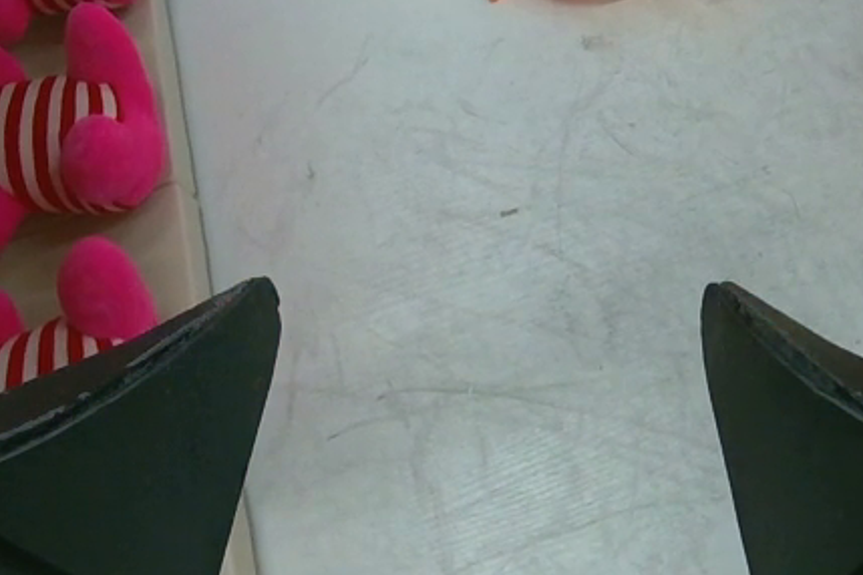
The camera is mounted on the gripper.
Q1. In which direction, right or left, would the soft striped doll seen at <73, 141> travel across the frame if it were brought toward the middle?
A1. right

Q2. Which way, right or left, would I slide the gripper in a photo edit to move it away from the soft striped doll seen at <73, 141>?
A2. right

